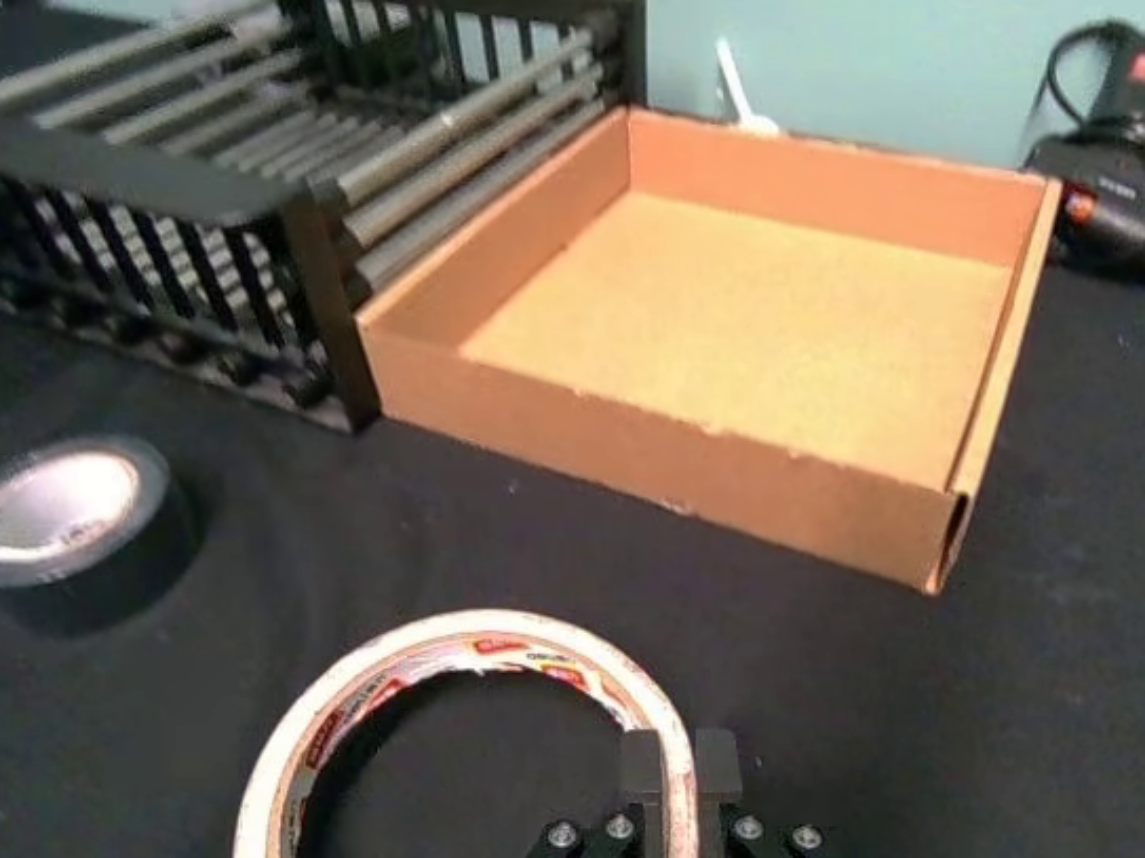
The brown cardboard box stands 0.04 metres high.
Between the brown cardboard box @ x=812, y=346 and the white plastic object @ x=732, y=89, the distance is 0.23 metres.
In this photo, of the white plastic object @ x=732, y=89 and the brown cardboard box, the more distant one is the white plastic object.
